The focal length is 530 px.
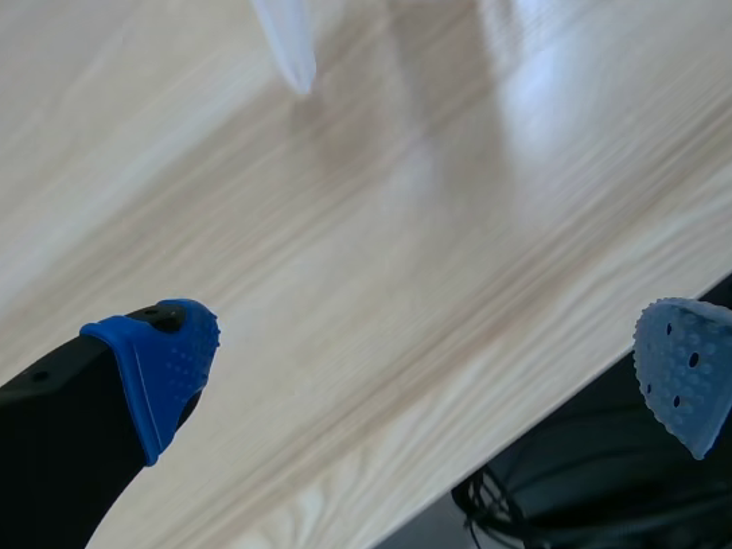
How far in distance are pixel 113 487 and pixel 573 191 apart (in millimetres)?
202

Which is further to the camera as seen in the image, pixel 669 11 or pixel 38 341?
pixel 38 341

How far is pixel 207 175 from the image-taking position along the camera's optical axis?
0.27 metres

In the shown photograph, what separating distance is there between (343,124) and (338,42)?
0.04 metres

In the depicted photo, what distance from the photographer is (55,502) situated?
0.234 feet

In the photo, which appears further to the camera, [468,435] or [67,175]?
[67,175]

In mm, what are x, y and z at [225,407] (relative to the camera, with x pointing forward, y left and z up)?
(241, 64, -61)

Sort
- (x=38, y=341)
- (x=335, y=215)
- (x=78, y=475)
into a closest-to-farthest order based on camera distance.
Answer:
(x=78, y=475) < (x=335, y=215) < (x=38, y=341)

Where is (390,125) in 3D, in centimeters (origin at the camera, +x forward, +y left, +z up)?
(24.7, -1.2, 6.9)

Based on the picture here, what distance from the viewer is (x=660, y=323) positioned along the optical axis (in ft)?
0.32

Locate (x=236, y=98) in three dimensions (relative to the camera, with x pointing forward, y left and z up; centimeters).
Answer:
(27.0, 6.5, 8.7)

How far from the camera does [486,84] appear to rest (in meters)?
0.24

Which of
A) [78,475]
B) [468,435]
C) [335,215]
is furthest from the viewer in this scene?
[335,215]

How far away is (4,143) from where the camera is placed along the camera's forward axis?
0.30 metres

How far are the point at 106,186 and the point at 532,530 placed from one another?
386 mm

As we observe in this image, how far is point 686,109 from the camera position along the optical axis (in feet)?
0.72

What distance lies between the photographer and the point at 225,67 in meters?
0.27

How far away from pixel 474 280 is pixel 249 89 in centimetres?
14.7

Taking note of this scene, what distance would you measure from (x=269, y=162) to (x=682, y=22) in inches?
7.59

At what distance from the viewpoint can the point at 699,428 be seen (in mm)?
88

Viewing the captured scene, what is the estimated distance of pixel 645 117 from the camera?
8.72 inches

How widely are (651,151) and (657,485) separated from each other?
0.30 meters
